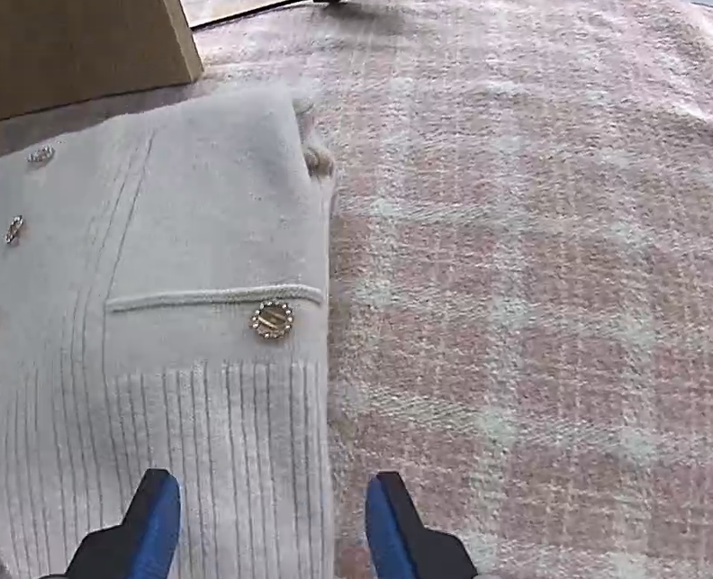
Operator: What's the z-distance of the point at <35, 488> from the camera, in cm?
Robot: 13 centimetres
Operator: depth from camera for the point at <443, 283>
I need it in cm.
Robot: 20 centimetres
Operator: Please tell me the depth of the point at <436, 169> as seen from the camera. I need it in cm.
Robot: 23 centimetres
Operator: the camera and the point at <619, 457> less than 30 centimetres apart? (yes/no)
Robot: yes
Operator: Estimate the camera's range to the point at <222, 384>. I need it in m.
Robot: 0.15 metres
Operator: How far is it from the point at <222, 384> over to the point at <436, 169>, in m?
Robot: 0.13 metres
